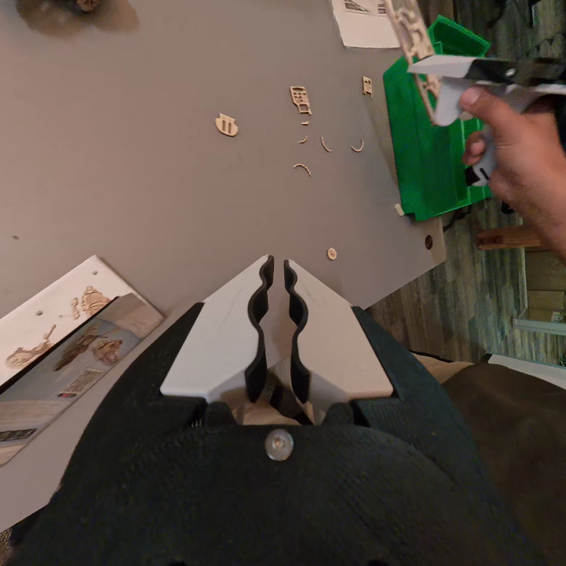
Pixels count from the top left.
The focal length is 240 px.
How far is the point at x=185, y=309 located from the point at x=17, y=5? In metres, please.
My estimate is 0.286m.

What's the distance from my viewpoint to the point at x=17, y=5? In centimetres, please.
I'd estimate 19.3cm.

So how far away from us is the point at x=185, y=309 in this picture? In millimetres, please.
Somewhere near 269mm.

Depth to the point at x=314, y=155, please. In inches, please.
14.4in.

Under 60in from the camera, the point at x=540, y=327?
no

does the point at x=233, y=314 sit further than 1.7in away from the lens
yes

